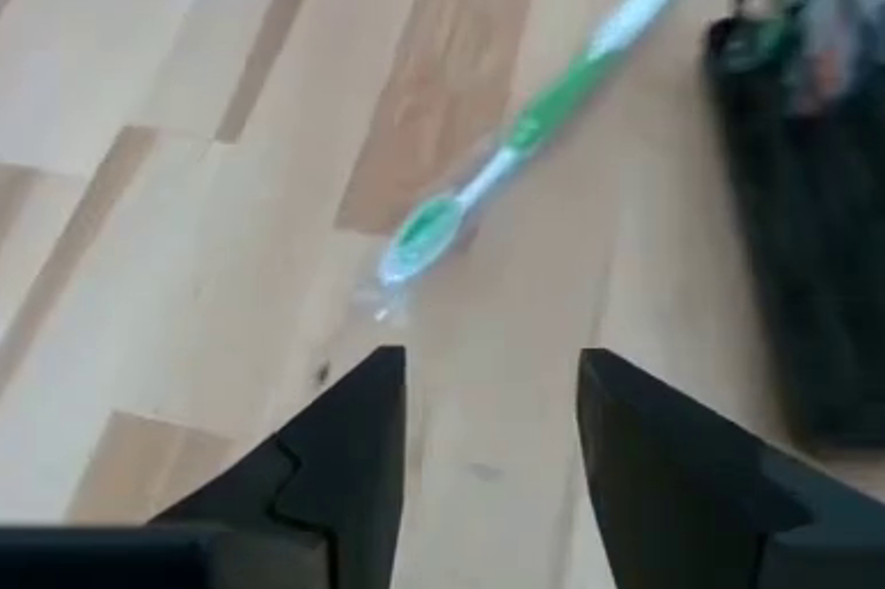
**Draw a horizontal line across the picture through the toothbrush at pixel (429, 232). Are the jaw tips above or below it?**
Below

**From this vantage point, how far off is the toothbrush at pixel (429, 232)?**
Roughly 24.0 centimeters

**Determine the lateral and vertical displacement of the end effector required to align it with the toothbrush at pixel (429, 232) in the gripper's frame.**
Left: 0.8 centimeters / down: 2.2 centimeters

